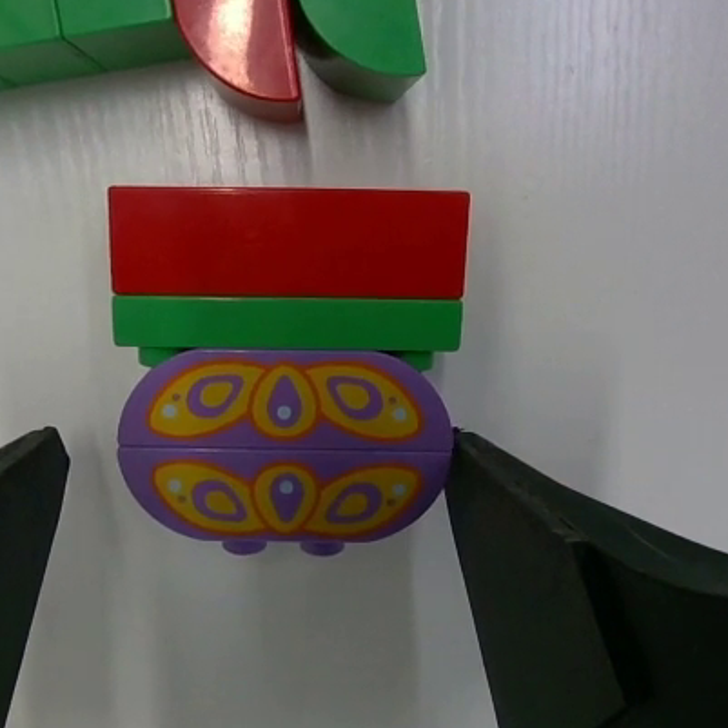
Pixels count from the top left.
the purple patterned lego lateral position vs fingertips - right 0.3 inches
